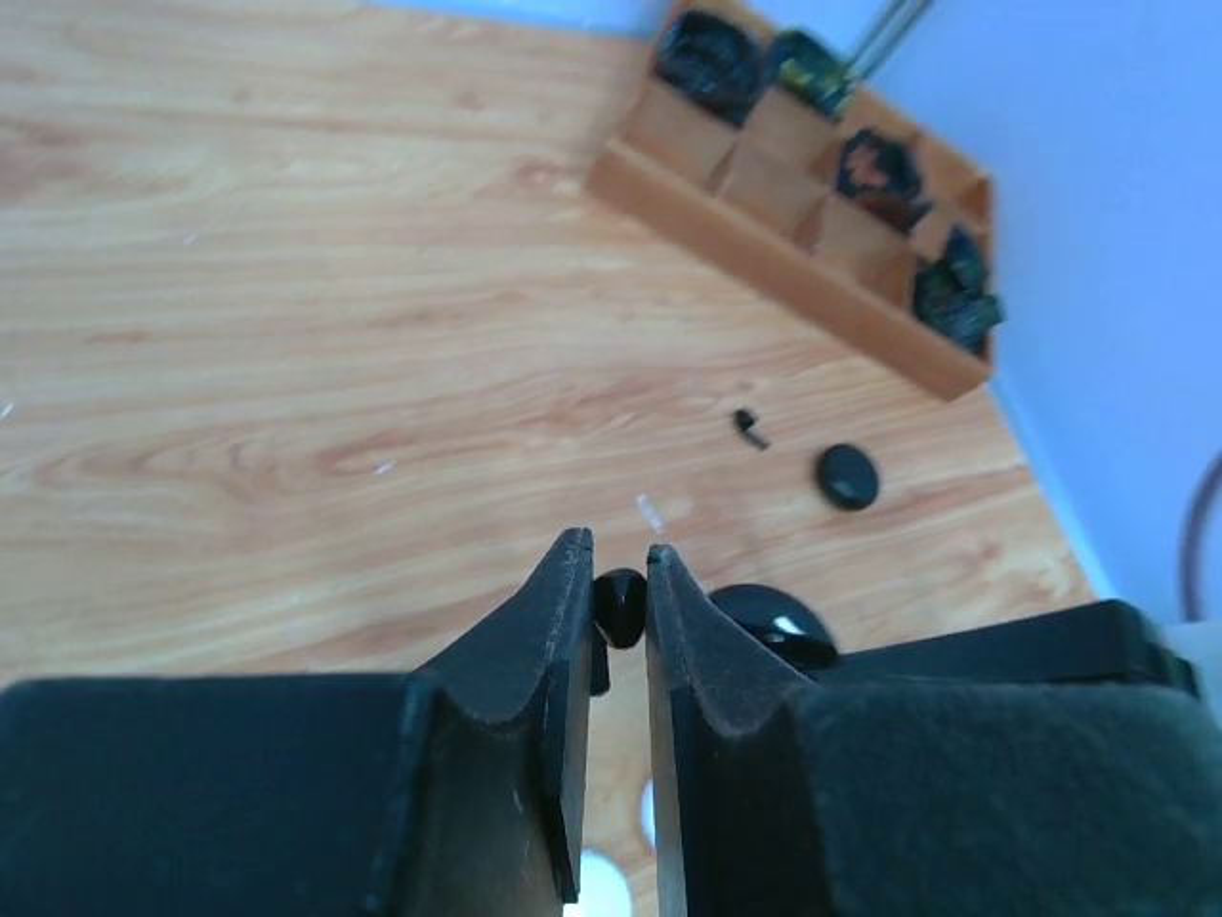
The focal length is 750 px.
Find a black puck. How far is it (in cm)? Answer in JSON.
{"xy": [846, 476], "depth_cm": 51.1}
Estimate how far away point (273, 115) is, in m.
0.453
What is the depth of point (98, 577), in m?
0.319
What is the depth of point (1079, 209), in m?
0.654
